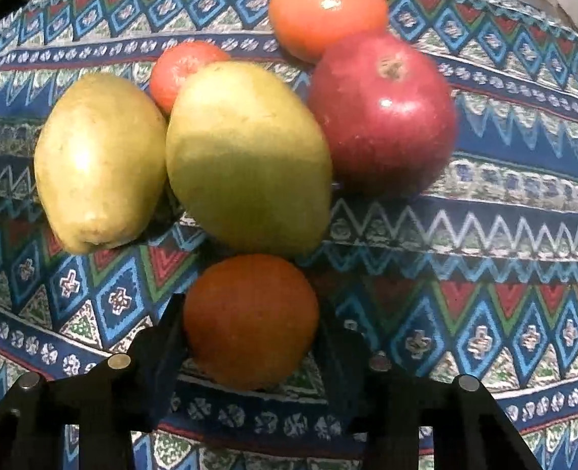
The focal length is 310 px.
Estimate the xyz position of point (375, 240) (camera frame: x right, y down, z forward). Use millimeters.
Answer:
(41, 3, 144)

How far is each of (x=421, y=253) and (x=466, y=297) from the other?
0.033 meters

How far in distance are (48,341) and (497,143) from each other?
0.279 m

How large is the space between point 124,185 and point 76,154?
21 millimetres

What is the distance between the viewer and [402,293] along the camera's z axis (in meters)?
0.137

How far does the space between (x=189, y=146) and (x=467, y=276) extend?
0.138 meters

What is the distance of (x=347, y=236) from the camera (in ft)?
0.475

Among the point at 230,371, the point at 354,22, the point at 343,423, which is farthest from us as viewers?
the point at 354,22

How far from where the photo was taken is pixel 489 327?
0.129 meters

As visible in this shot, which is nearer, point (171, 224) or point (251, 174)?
point (251, 174)

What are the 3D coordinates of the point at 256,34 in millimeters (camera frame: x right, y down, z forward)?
(-17, -130, 172)

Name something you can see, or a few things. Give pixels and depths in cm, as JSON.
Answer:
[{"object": "mangoes", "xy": [241, 142], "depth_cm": 9.5}, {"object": "patterned tablecloth", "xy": [516, 222], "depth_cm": 14.1}, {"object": "red apple", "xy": [384, 110], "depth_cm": 10.4}]

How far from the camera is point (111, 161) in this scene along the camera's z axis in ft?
0.305

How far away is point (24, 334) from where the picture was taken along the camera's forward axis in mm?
121

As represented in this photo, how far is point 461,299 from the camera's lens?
134 millimetres

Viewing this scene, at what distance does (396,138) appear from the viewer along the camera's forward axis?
107mm

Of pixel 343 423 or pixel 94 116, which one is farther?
pixel 94 116

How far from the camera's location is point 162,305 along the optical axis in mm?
134
